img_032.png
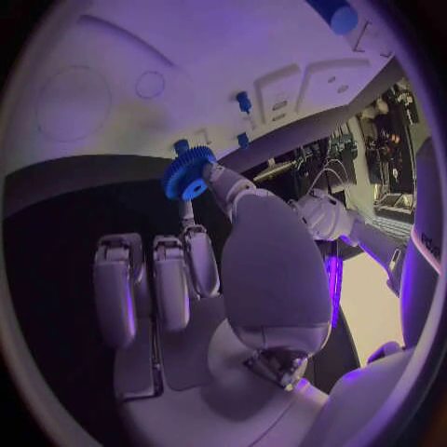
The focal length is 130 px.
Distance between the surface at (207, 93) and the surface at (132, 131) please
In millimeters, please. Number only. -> 83
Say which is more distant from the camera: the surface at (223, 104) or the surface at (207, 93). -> surface at (223, 104)
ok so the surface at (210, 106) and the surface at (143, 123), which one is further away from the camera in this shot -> surface at (210, 106)
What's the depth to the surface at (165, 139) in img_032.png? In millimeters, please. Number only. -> 144
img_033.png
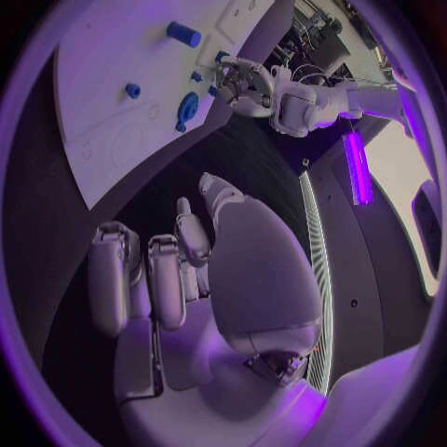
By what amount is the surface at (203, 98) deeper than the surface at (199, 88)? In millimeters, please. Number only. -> 45
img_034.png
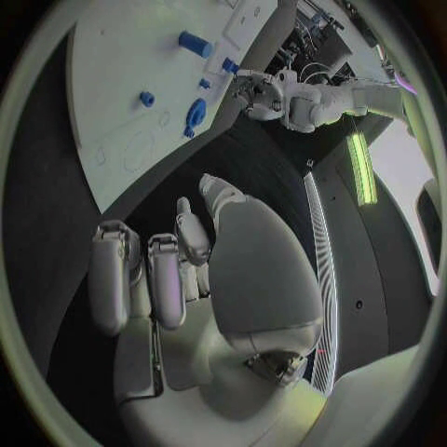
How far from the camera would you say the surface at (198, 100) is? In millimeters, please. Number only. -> 218
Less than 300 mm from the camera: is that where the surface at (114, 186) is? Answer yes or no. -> yes
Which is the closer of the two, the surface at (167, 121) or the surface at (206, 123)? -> surface at (167, 121)
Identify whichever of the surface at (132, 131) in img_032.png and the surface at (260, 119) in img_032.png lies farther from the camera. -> surface at (260, 119) in img_032.png
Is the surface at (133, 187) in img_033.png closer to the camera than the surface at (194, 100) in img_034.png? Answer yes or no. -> no
